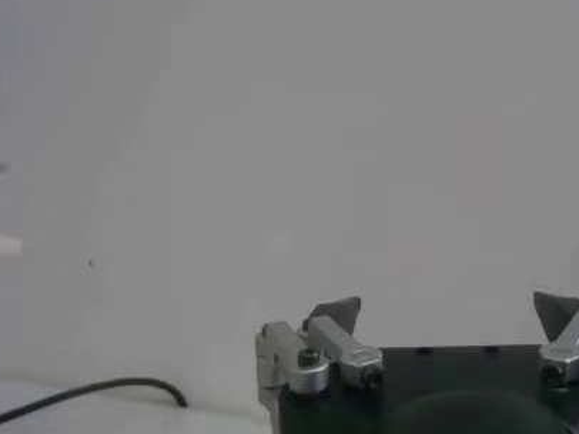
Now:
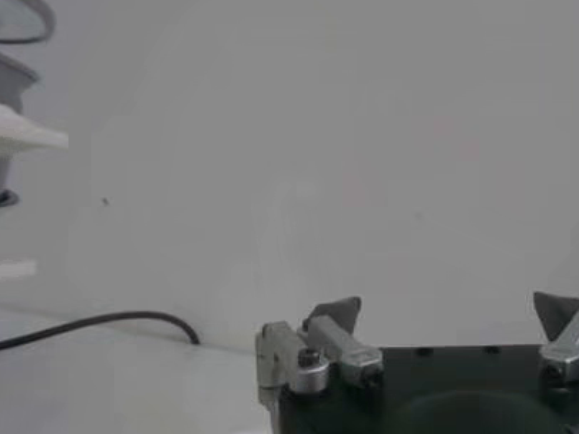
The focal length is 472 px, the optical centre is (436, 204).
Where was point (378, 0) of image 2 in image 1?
[361, 55]
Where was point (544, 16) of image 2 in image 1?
[527, 63]
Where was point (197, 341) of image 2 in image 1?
[185, 404]
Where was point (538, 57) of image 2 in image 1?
[523, 105]
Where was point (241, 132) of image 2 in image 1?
[227, 190]
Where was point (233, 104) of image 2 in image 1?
[218, 164]
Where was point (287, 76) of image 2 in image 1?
[272, 133]
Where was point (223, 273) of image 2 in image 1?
[211, 334]
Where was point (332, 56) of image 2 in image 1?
[317, 112]
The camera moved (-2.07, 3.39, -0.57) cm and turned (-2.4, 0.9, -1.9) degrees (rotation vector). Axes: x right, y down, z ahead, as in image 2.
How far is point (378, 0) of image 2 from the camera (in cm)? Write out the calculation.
Same point in image 1: (361, 55)
Lens distortion: small
Corrected for the turn = (361, 55) rotated by (2.4, -0.9, 1.9) degrees = (358, 30)
Disparity in y = 30 − 0 = 30 px
Pixels from centre = 30 − 204 = -174 px
Depth = (focal length × move down − pixels from centre × move ahead) ÷ disparity = (472 × 3.39 − (-174) × (-0.57)) ÷ 30 = (1600.08 − 99.18) ÷ 30 = 1500.9 ÷ 30 = 50.0 cm
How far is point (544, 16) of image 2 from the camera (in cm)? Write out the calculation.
Same point in image 1: (527, 63)
Lens distortion: small
Corrected for the turn = (527, 63) rotated by (2.4, -0.9, 1.9) degrees = (525, 45)
Disparity in y = 45 − 16 = 29 px
Pixels from centre = 45 − 204 = -159 px
Depth = (focal length × move down − pixels from centre × move ahead) ÷ disparity = (472 × 3.39 − (-159) × (-0.57)) ÷ 29 = (1600.08 − 90.63) ÷ 29 = 1509.45 ÷ 29 = 52.1 cm
